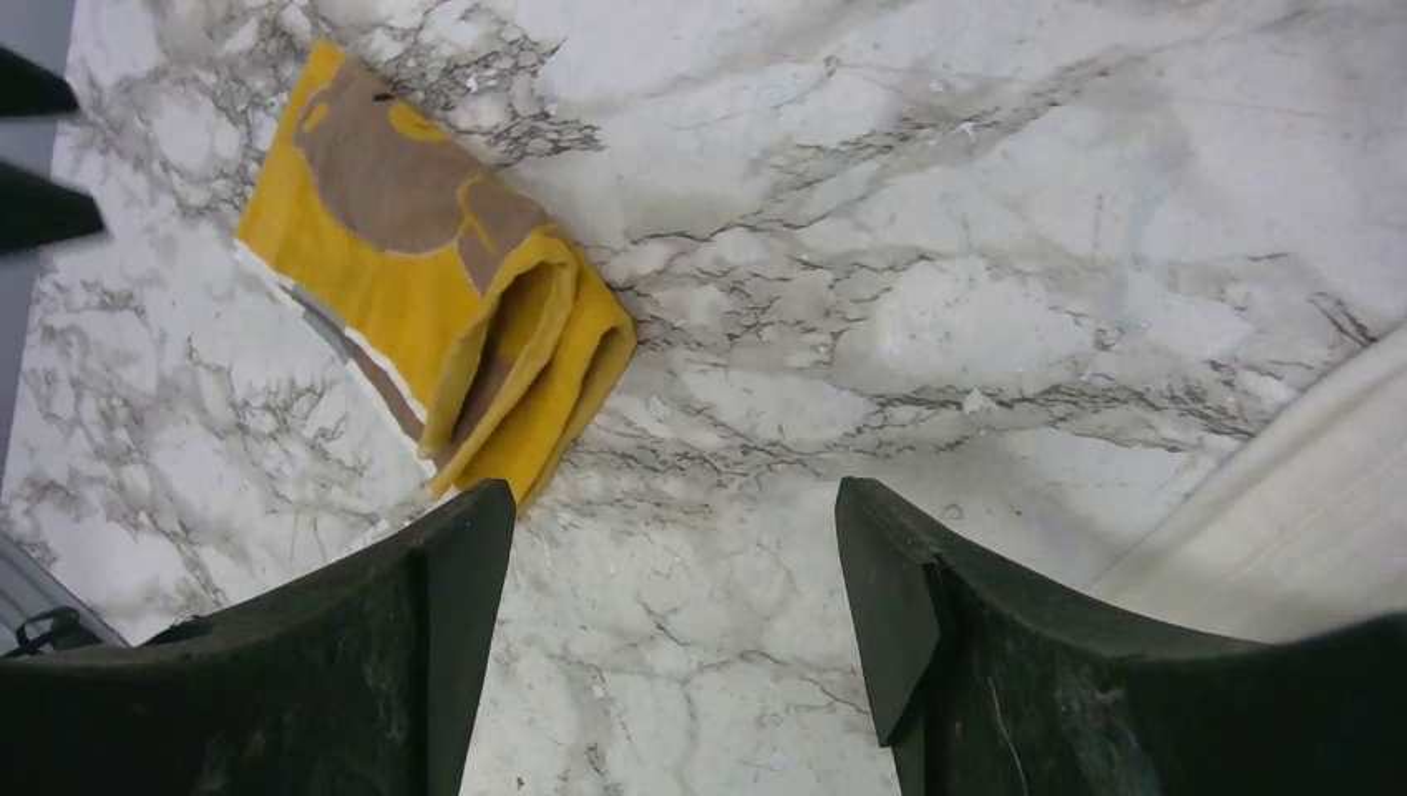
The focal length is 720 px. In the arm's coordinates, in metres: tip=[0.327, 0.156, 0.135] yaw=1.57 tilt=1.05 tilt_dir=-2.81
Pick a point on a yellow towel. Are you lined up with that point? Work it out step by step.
Yellow towel: pixel (510, 340)
Where the gripper would land if lowered vertically: (852, 479)
Gap right in the image ~ -0.136 m
Gap up in the image ~ 0.057 m
Image right, in the arm's axes = (cos(yaw), sin(yaw)) = (cos(1.57), sin(1.57)) = (0.001, 1.000)
Image up, in the arm's axes = (-sin(yaw), cos(yaw)) = (-1.000, 0.001)
Move = gap right * image right + gap up * image up = -0.136 * (0.001, 1.000) + 0.057 * (-1.000, 0.001) = (-0.057, -0.136) m
Target = tip + move = (0.327, 0.156) + (-0.057, -0.136) = (0.270, 0.020) m
Length of the move = sqrt((-0.057)**2 + (-0.136)**2) = 0.147 m
Lined up (within 0.02 m)? 0.147 >= 0.02, so no
